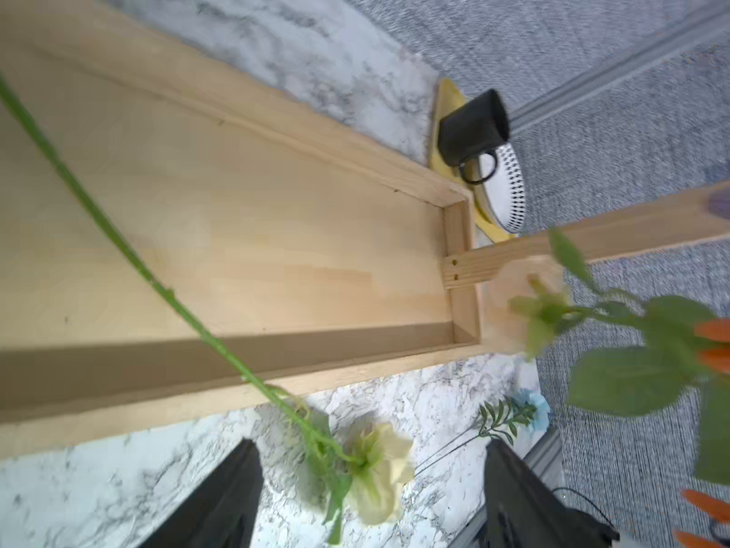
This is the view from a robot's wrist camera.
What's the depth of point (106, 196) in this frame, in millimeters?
Roughly 207 millimeters from the viewpoint.
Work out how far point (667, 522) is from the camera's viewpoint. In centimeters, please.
Around 58.6 centimeters.
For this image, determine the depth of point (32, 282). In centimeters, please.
It's roughly 17.9 centimeters from the lens.
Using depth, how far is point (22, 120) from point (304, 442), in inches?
That's roughly 11.6 inches.
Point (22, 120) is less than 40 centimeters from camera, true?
Yes.
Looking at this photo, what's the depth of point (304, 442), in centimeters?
I'd say 28.7 centimeters.
